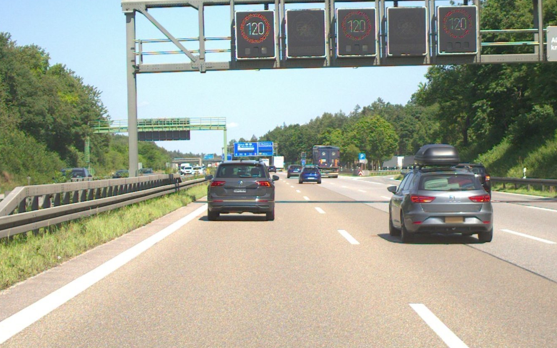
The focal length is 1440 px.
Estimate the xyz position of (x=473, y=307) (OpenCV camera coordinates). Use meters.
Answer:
(2.04, 1.39, 14.98)

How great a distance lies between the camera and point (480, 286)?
689 inches

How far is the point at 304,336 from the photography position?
12594 mm

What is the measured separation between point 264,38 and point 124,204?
20.9 m

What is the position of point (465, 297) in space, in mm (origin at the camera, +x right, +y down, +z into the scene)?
(2104, 1375, 16144)

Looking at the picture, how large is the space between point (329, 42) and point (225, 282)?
119 feet

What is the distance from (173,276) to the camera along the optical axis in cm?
1896

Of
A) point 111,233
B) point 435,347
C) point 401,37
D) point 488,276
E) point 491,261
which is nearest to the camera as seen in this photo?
point 435,347

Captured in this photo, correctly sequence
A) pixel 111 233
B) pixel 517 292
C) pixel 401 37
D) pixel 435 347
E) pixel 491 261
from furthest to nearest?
1. pixel 401 37
2. pixel 111 233
3. pixel 491 261
4. pixel 517 292
5. pixel 435 347

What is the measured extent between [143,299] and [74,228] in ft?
30.5

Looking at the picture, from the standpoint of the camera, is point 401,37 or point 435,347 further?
point 401,37

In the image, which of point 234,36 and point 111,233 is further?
point 234,36

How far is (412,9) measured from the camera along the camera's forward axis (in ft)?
177

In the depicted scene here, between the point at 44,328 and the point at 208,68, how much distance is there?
1642 inches

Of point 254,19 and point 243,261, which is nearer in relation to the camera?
point 243,261

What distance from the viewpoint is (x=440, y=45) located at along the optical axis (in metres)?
53.8

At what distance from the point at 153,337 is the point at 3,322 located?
1.97 meters

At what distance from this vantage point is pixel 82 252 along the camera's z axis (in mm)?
22750

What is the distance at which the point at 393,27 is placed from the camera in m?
54.4

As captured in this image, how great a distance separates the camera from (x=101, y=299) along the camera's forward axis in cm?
1592

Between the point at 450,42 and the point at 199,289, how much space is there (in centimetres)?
3758

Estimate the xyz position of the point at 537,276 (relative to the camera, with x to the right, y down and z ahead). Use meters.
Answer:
(3.41, 1.34, 18.89)

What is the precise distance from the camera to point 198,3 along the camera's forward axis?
182ft
